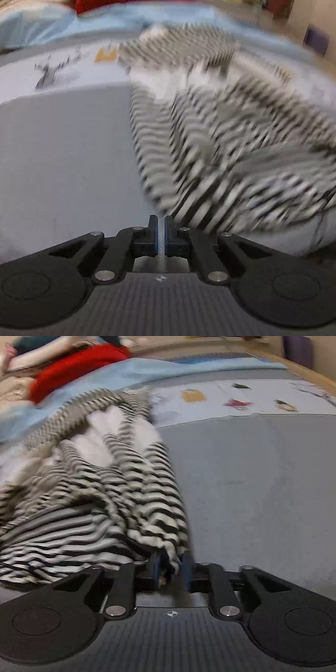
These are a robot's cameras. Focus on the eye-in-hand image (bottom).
**Question:** From the camera, how far is the red blanket at <76, 367>? Report lengths in centimeters. Round it. Reply in plain English.
**Answer:** The red blanket at <76, 367> lies at roughly 72 centimeters from the camera.

**Question:** Is pixel <17, 410> at a shallower depth than pixel <303, 398>?
**Answer:** no

**Question:** Report the depth value at pixel <238, 357>. Report lengths in centimeters. Round it. Reply in plain English.
**Answer:** Pixel <238, 357> appears at a camera distance of 91 centimeters.

**Question:** How far away does pixel <309, 598> sit from the point where this was shot? Report lengths in centimeters. Round it. Reply in plain English.
**Answer:** The distance between the lens and pixel <309, 598> is 5 centimeters.

**Question:** how far away is the red blanket at <76, 367> from pixel <309, 598>
Report lengths in centimeters. Round it. Reply in plain English.
**Answer:** The distance from pixel <309, 598> to the red blanket at <76, 367> is 111 centimeters.

**Question:** what's the real distance pixel <303, 398> to pixel <332, 484>
Report lengths in centimeters. Round it. Reply in plain English.
**Answer:** The segment joining pixel <303, 398> and pixel <332, 484> has a length of 39 centimeters.

**Question:** Please tell me the depth of pixel <332, 484> as seen from the camera. Report lengths in centimeters. Round it. Reply in plain English.
**Answer:** The depth of pixel <332, 484> is 21 centimeters.

